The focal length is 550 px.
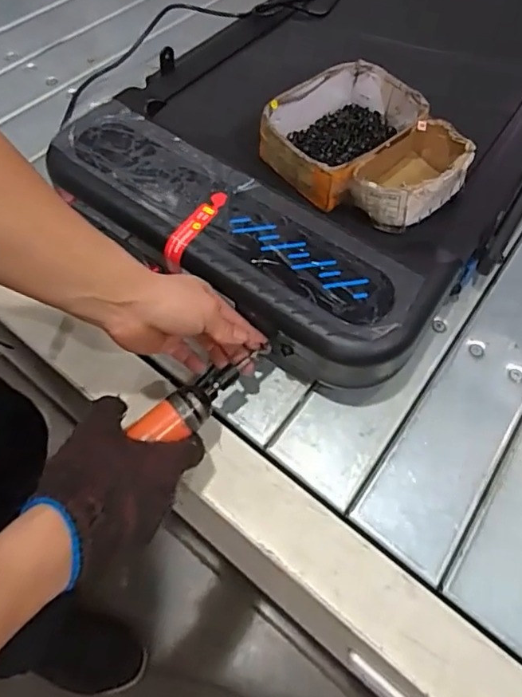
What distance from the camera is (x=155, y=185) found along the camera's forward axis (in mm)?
608

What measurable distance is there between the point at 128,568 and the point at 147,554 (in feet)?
0.135

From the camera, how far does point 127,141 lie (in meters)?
0.636

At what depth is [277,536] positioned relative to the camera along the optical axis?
55.9cm

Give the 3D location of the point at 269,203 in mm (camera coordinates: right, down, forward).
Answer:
(12, -169, 587)

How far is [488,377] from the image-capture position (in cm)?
60.9

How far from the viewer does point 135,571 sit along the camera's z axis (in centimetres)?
129.6

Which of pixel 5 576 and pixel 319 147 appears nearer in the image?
pixel 5 576

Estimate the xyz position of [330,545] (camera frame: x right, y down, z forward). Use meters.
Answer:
(0.070, 0.164, 0.552)

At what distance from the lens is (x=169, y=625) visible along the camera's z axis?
1.257 metres

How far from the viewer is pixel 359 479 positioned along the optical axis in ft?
1.878

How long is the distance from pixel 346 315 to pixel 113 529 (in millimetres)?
252

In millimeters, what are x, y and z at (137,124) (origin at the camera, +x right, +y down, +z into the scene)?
(-149, -283, 646)

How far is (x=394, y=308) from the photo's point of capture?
0.518 metres

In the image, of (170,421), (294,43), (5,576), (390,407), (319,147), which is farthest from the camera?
(294,43)

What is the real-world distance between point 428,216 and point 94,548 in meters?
1.007

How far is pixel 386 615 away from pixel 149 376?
1.056 ft

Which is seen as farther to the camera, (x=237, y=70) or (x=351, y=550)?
(x=237, y=70)

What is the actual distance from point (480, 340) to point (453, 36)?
893 millimetres

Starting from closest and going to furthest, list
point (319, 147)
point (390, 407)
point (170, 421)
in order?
point (170, 421), point (390, 407), point (319, 147)

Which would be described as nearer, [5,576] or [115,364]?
[5,576]

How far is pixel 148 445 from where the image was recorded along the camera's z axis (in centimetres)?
49.9

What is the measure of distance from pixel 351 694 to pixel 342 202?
0.986 meters
